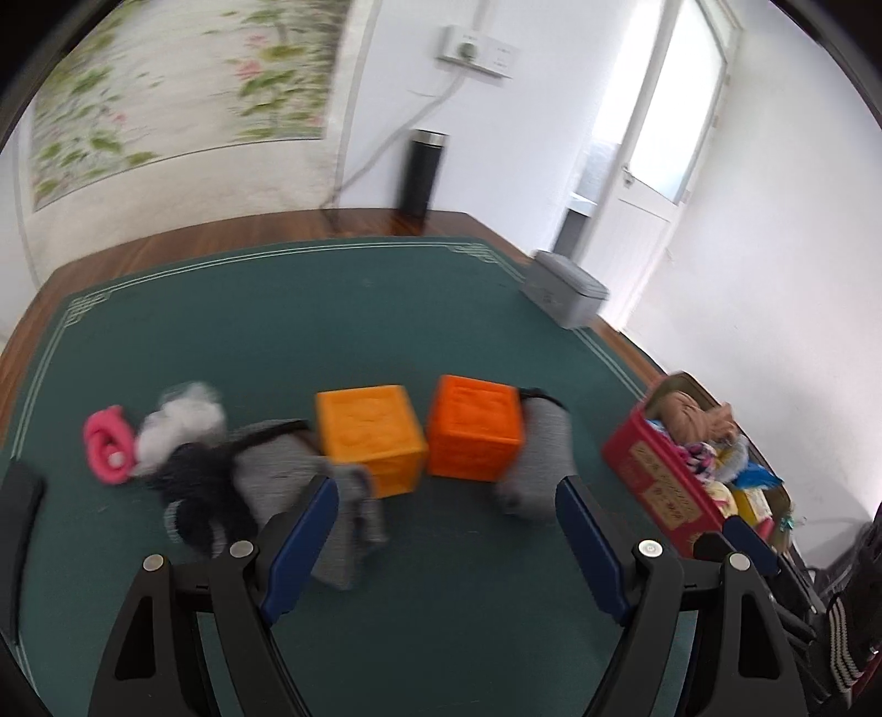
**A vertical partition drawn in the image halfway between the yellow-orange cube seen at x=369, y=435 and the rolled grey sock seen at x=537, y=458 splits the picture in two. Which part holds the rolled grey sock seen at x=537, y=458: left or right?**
right

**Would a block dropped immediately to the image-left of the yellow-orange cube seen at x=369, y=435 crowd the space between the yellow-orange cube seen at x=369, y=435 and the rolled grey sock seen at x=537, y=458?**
no

